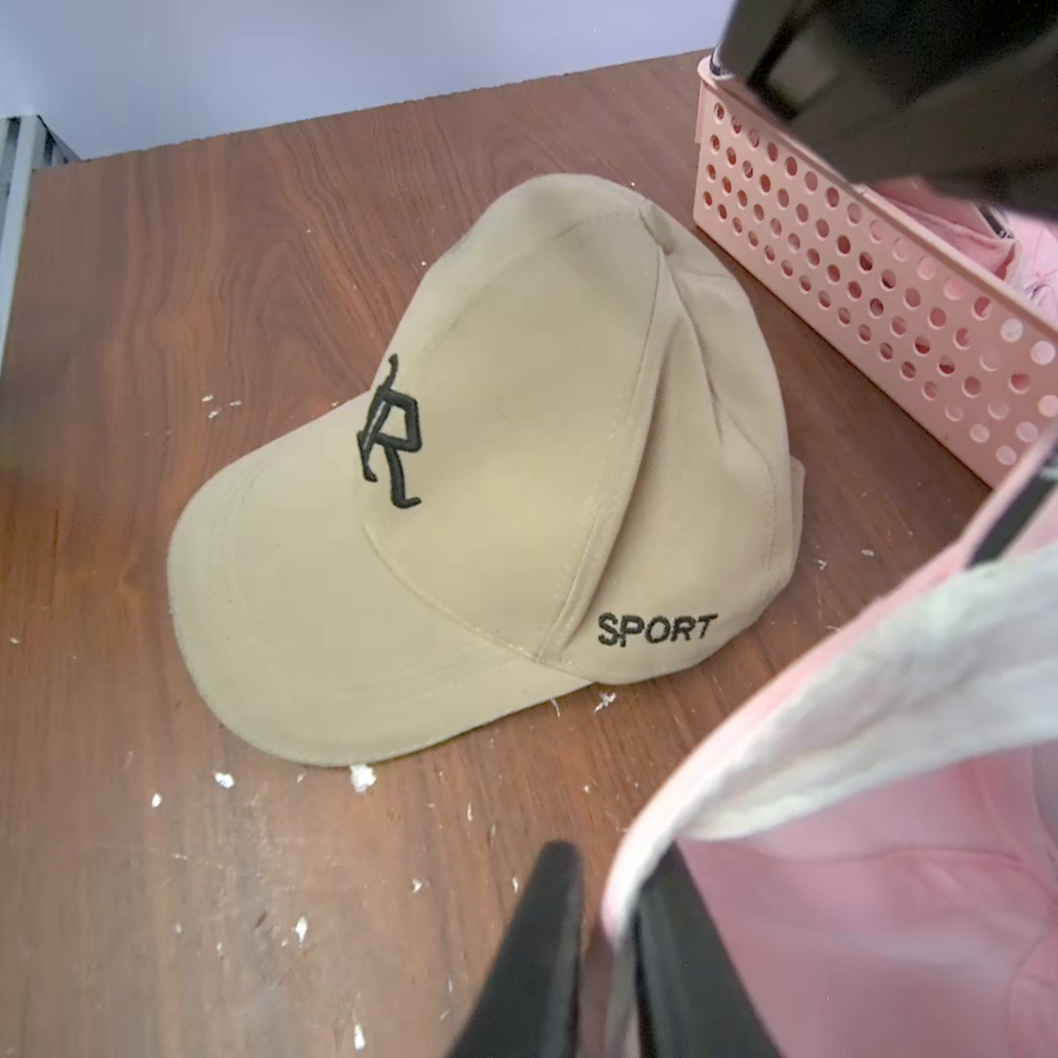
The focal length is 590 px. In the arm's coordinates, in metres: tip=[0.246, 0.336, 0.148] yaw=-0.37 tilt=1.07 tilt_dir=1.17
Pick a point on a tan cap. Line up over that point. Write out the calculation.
Tan cap: at (484, 475)
Going straight down, the gripper lands at: (581, 869)
Gap right in the picture ≈ -0.032 m
Gap up in the picture ≈ 0.124 m
Picture right, in the arm's axes = (cos(yaw), sin(yaw)) = (cos(-0.37), sin(-0.37)) = (0.932, -0.362)
Picture up, in the arm's axes = (-sin(yaw), cos(yaw)) = (0.362, 0.932)
Move = gap right * picture right + gap up * picture up = -0.032 * (0.932, -0.362) + 0.124 * (0.362, 0.932) = (0.015, 0.127) m
New position = tip + move = (0.246, 0.336) + (0.015, 0.127) = (0.261, 0.463) m
Distance to move = sqrt(0.015^2 + 0.127^2) = 0.128 m
Lined up to begin with (within 0.02 m)? 0.128 >= 0.02, so no
